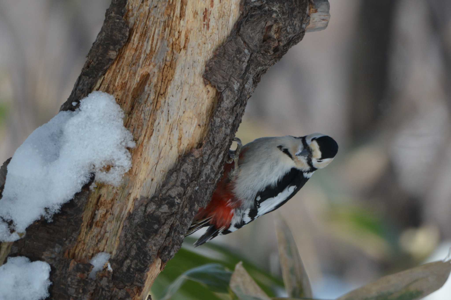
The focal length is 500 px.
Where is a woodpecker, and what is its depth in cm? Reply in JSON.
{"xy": [261, 180], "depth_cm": 50.1}
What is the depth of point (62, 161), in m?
0.356
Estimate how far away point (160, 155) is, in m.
0.372
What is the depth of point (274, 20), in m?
0.398
